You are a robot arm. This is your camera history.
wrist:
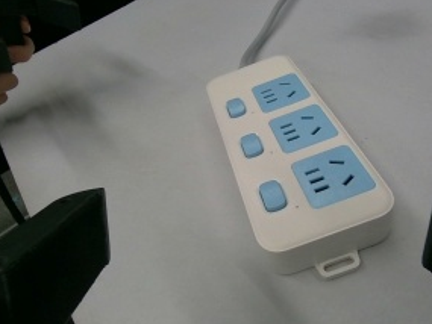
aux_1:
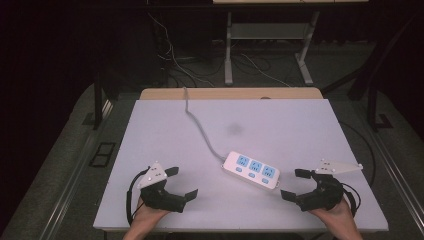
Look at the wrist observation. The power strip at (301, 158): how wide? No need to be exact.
7 cm.

